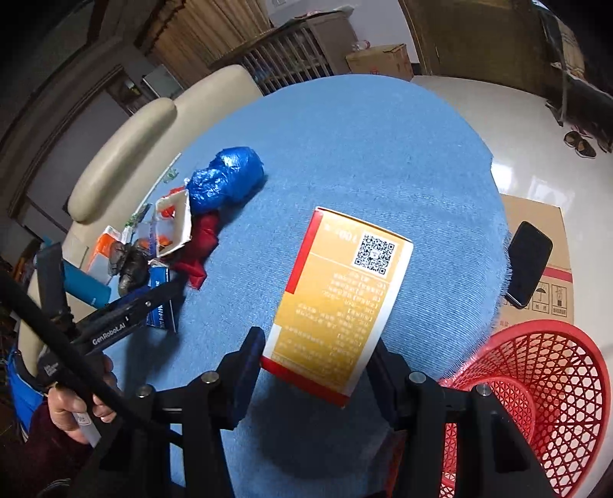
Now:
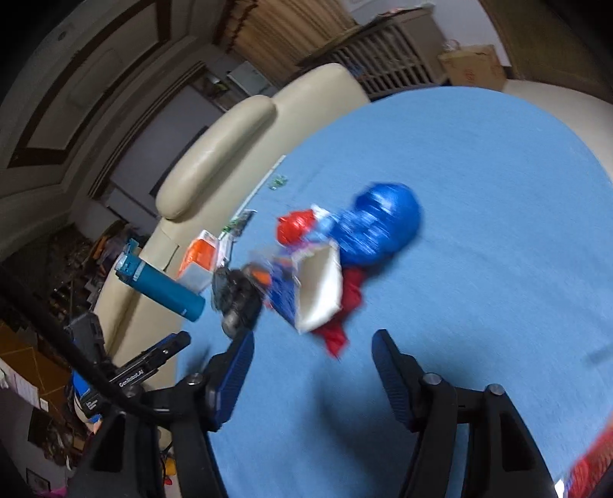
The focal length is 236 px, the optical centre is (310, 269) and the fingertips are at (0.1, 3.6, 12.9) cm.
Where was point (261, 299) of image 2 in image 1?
[148, 265]
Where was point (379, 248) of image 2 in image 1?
[221, 192]
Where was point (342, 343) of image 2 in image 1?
[201, 276]
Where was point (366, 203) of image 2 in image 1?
[216, 164]
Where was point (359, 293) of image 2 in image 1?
[214, 236]
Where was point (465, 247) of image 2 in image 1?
[299, 185]
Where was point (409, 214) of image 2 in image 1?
[249, 166]
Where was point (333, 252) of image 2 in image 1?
[186, 199]
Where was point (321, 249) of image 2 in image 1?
[176, 197]
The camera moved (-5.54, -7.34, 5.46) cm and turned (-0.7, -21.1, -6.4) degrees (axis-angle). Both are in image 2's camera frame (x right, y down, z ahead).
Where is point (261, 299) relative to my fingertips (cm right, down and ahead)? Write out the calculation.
In image 1: (148, 265)
Lens distortion: too large to triangulate
Estimated depth ~ 33.9 cm
Right of the camera ~ -7.2 cm
Down from the camera ~ 4.4 cm
Offset = (right, down, depth) - fingertips = (-7.2, 4.4, 33.9) - (0.1, 3.6, 12.9) = (-7.3, 0.8, 21.0) cm
Between the fingers? no
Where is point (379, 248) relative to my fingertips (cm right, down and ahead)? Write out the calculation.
In image 1: (221, 192)
Lens distortion: too large to triangulate
Estimated depth ~ 19.9 cm
Right of the camera ~ 6.0 cm
Down from the camera ~ -1.9 cm
Offset = (right, down, depth) - fingertips = (6.0, -1.9, 19.9) - (0.1, 3.6, 12.9) = (5.9, -5.5, 7.0) cm
Between the fingers? no
